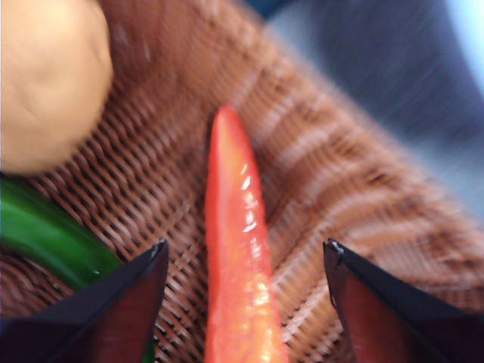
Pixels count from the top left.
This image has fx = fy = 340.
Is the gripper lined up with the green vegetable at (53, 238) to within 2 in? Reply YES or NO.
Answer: NO
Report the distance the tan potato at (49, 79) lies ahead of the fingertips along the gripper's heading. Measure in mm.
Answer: ~35 mm
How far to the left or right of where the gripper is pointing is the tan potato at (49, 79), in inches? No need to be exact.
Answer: left: 3 in
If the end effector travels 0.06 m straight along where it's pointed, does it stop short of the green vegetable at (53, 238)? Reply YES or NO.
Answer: NO
